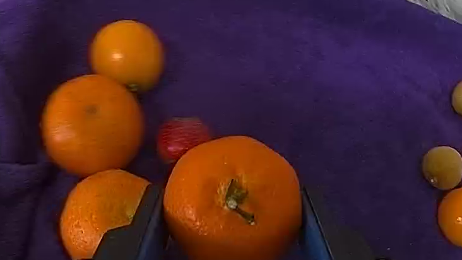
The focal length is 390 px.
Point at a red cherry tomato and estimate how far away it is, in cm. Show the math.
Position in the image: (182, 137)
Opposite edges: (157, 150), (201, 121)
Apparent span = √((201 − 157)² + (150 − 121)²) = 53 px
Physical span ≈ 2.1 cm
Depth = focal length × physical span ÷ apparent span = 390 × 2.1 ÷ 53 = 15.5 cm
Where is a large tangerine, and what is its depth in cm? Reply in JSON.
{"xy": [232, 206], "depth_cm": 9.5}
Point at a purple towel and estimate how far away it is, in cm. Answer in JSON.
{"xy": [302, 51], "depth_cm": 22.2}
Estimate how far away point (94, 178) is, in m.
0.125
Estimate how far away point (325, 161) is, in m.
0.184
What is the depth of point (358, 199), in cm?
17.8
